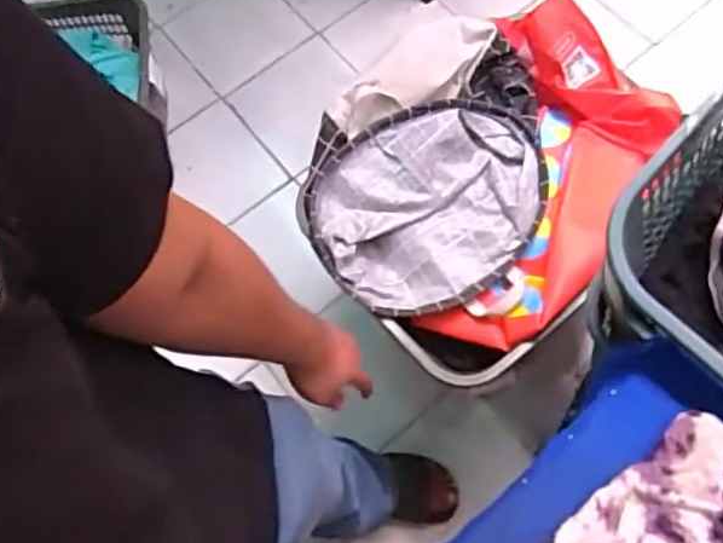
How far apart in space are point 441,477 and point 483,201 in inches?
22.52

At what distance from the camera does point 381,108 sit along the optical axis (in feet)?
3.38

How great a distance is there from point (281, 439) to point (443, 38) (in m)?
0.70

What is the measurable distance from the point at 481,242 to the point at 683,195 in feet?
1.09

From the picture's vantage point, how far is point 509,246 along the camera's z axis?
3.334ft

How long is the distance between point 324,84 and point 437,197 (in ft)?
2.62

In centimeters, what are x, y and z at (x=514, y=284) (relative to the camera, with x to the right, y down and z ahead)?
(22.4, 1.8, 100.4)

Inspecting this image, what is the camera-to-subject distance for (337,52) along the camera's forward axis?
67.31 inches

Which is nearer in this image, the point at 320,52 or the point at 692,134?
the point at 692,134

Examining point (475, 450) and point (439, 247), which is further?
point (475, 450)

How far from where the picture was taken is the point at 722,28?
1.57 m

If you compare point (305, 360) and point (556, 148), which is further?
point (556, 148)

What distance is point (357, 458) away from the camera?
1.23m

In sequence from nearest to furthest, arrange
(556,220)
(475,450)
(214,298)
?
(214,298) < (556,220) < (475,450)

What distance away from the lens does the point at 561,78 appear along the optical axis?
39.83 inches

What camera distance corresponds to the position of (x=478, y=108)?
1.05 m

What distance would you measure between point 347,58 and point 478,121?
0.76 metres

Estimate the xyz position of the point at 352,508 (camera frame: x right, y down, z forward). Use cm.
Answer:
(-1.0, 36.8, 114.3)

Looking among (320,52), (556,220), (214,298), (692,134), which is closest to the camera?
(214,298)

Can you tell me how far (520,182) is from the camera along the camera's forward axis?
1.03 m

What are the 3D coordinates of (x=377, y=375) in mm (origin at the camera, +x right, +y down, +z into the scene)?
(36, 203, 1421)

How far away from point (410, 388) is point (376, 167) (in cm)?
55.2

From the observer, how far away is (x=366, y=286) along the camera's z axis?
99.5 centimetres
